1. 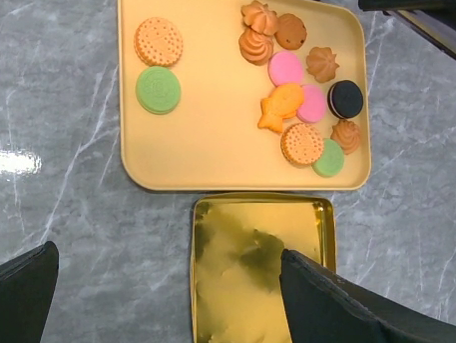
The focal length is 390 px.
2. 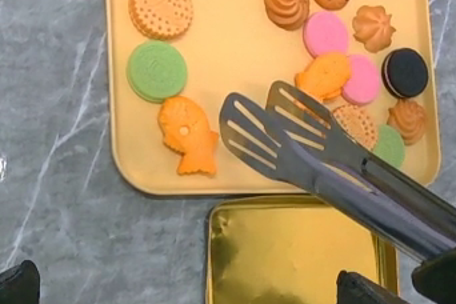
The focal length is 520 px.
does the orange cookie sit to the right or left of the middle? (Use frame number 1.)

Left.

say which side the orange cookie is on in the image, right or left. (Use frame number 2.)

Left.

